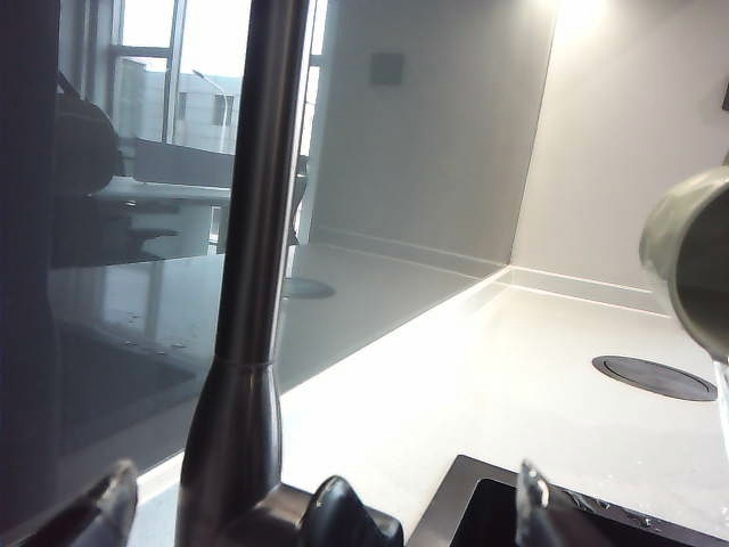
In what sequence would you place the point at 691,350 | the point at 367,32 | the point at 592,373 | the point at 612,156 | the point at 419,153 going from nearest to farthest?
the point at 367,32, the point at 419,153, the point at 592,373, the point at 691,350, the point at 612,156

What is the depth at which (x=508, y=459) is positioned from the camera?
1.477 feet

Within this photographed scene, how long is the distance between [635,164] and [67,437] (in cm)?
118.6

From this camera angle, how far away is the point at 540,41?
3.569 ft

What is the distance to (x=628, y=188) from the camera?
1.15 metres

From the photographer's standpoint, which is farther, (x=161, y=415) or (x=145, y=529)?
(x=161, y=415)

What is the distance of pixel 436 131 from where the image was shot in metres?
0.66

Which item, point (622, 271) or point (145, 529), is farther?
point (622, 271)

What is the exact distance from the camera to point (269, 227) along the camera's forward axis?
0.644 ft

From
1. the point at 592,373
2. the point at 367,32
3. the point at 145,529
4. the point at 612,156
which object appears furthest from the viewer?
the point at 612,156

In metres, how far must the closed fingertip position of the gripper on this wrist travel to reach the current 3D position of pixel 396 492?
0.31

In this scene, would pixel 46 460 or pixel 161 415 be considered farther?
pixel 161 415

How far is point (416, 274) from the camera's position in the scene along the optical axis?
68.2 centimetres

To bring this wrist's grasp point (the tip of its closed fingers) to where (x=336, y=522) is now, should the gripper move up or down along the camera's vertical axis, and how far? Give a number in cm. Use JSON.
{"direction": "down", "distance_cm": 2.6}

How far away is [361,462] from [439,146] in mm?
418

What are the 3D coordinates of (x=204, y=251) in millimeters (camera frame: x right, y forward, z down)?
(-101, 309, -14)

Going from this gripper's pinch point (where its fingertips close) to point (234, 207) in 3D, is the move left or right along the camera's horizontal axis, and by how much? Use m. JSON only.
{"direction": "left", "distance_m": 0.044}

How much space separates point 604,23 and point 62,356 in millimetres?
1251

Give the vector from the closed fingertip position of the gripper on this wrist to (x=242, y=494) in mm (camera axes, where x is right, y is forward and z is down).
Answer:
(-43, 109, 48)

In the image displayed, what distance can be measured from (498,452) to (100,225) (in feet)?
1.21

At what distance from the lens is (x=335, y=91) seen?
1.389 feet

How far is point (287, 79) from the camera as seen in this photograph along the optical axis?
0.19m

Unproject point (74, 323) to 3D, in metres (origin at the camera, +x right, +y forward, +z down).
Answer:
(-0.136, 0.237, 0.022)

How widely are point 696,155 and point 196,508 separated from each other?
3.939 ft

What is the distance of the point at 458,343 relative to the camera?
0.79 metres

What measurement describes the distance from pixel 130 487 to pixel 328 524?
0.180 ft

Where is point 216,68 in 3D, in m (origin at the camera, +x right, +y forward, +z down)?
(-0.086, 0.285, -0.113)
